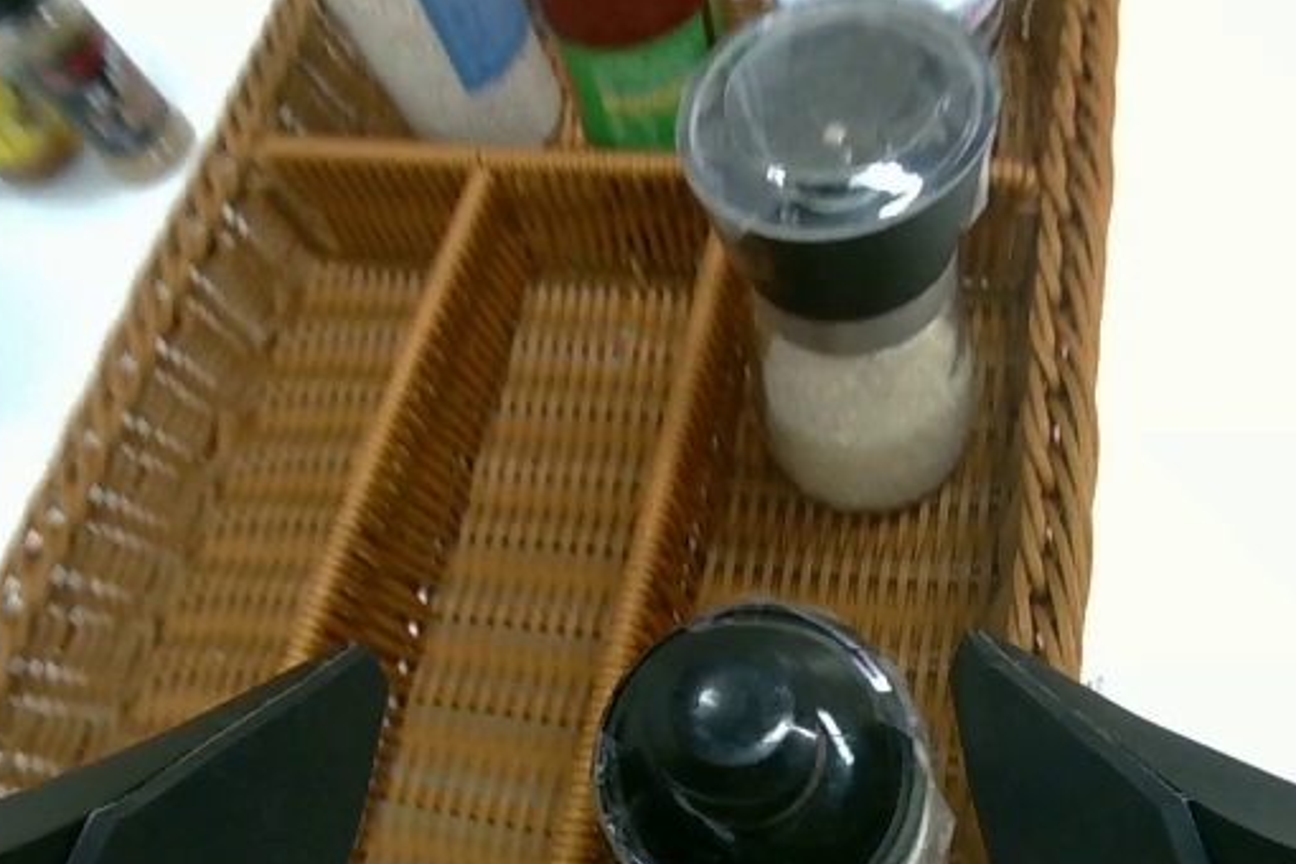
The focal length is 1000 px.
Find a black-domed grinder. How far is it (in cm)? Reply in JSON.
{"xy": [763, 778], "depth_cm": 14.8}
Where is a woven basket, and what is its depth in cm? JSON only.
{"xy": [1050, 423], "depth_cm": 24.8}
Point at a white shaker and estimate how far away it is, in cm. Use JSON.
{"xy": [425, 3], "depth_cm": 31.1}
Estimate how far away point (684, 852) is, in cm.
15.9
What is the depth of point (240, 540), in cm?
33.8
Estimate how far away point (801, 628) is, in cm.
17.3
